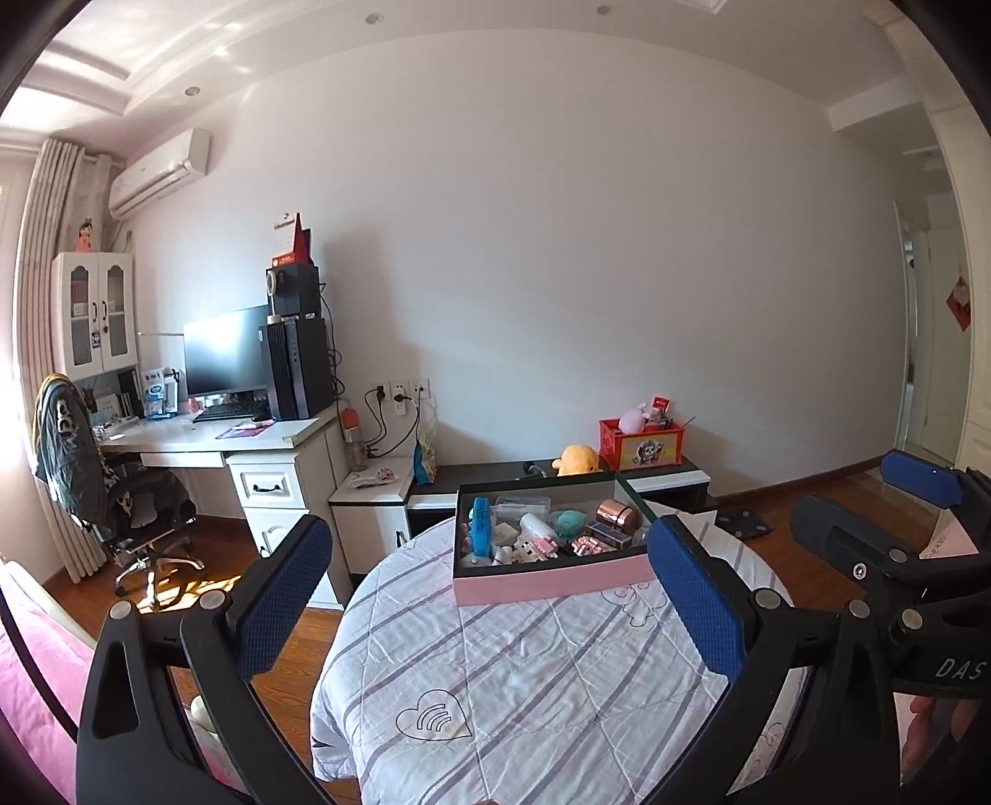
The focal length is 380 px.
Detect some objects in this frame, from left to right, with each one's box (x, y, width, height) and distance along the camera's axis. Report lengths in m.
- white desk: [101, 407, 252, 202]; 1.112 m
- computer monitor: [183, 305, 86, 91]; 1.409 m
- black computer tower: [260, 321, 39, 99]; 1.263 m
- black computer tower: [284, 316, 52, 103]; 1.296 m
- pink box: [452, 472, 204, 134]; 0.417 m
- blue plastic bottle: [470, 497, 22, 61]; 0.472 m
- yellow plush toy: [552, 445, 47, 31]; 1.384 m
- copper cylinder: [596, 499, 45, 36]; 0.514 m
- red toy box: [599, 419, 86, 52]; 1.449 m

